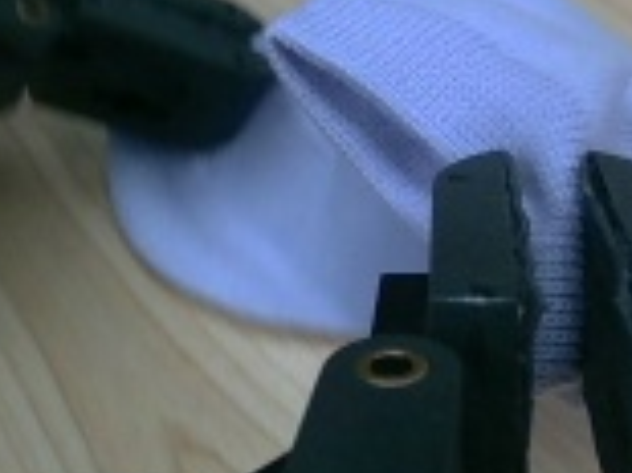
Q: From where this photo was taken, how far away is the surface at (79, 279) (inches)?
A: ~7.0 in.
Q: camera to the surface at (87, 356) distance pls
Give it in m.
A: ~0.168 m.
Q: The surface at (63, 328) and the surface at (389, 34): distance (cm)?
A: ~9.9 cm.
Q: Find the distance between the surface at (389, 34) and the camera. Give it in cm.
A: ~9.9 cm.
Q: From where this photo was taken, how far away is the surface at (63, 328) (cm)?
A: ~17.2 cm.
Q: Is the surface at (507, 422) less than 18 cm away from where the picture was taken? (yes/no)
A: Yes.
